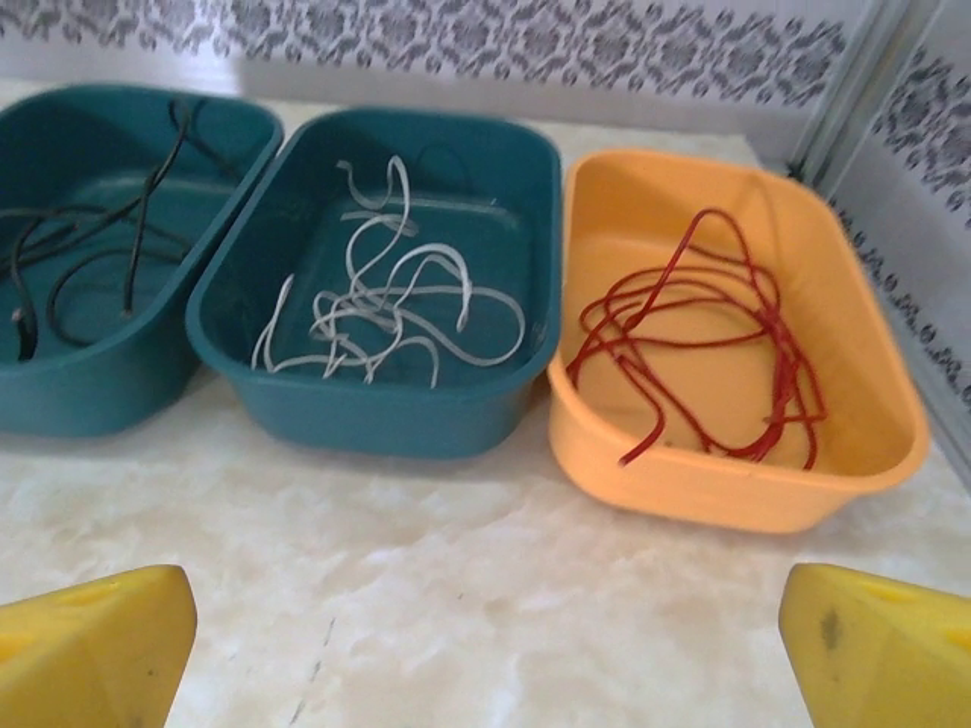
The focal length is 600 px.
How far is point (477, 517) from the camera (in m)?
0.27
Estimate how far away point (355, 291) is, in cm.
35.8
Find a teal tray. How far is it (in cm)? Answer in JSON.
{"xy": [483, 175], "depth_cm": 41.2}
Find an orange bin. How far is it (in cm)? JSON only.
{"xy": [631, 197], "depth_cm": 40.2}
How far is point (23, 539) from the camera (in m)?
0.25
